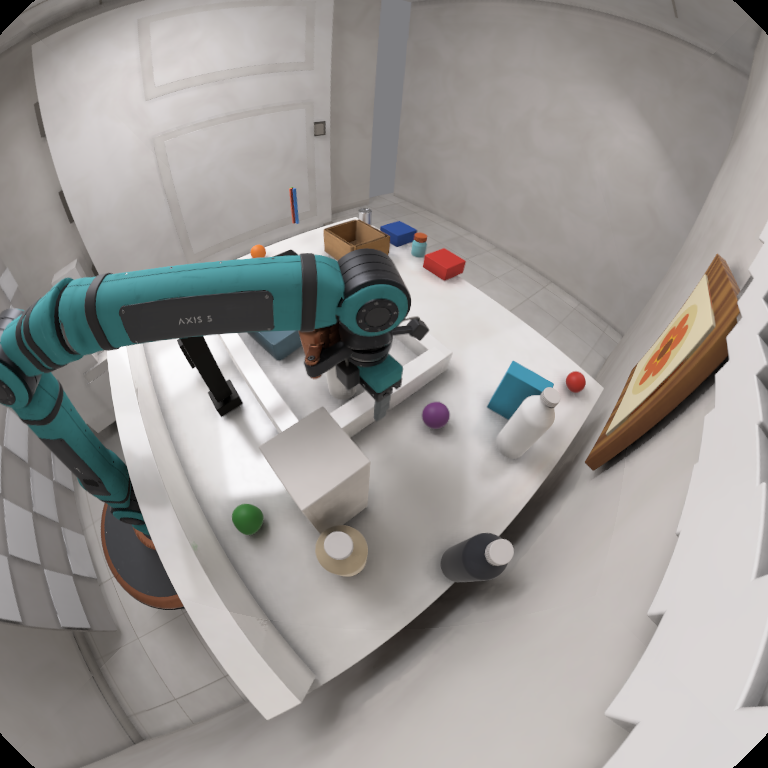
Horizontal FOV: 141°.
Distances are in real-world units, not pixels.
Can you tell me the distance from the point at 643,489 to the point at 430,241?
2937mm

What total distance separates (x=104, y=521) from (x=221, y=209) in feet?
7.706

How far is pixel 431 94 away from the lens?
2.215 metres

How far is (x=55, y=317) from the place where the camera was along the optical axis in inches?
7.81

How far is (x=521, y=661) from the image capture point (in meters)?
0.189

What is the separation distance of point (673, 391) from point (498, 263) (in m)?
2.721

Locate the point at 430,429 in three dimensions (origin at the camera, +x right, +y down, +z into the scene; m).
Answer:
(0.096, 0.094, 0.640)

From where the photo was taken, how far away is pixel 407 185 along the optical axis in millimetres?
3256

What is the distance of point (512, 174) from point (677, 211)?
1.499 meters

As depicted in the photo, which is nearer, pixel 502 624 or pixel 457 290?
pixel 502 624

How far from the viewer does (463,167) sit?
2571 mm

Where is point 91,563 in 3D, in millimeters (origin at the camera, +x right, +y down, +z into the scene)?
(-1471, 902, 885)

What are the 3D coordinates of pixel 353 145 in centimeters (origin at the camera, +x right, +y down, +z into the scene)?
(-31.4, -245.5, 256.0)

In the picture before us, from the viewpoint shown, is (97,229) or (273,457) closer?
(273,457)

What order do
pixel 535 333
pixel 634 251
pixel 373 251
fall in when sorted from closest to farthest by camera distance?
pixel 373 251 < pixel 535 333 < pixel 634 251

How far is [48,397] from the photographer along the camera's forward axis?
0.960 ft

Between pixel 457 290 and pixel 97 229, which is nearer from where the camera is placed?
pixel 457 290

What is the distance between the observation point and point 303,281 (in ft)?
0.950

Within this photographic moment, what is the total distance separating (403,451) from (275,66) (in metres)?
2.772

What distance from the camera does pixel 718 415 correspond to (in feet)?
0.422

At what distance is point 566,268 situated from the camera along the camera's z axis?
237.8 centimetres

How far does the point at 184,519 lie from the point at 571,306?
2.948 metres

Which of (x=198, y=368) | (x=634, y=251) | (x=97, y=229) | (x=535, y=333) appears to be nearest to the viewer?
(x=198, y=368)
